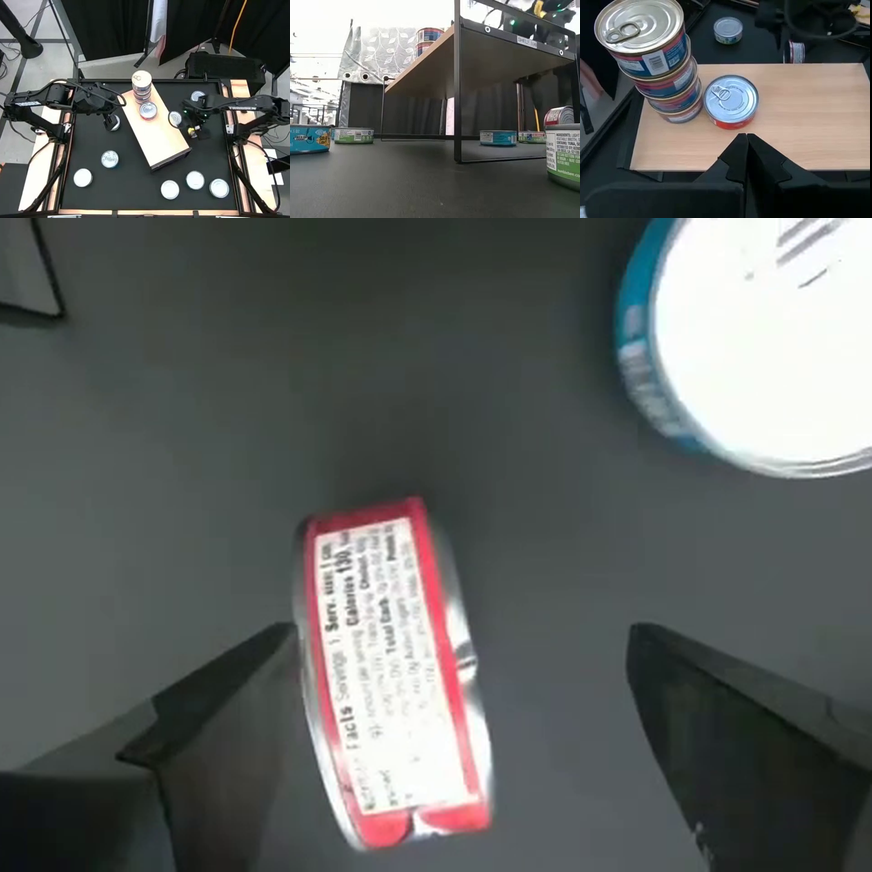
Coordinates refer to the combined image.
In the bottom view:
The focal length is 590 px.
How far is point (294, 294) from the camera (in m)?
0.172
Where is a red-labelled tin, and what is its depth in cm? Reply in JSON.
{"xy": [387, 682], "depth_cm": 10.7}
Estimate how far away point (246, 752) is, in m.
0.078
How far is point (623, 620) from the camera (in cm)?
19.2
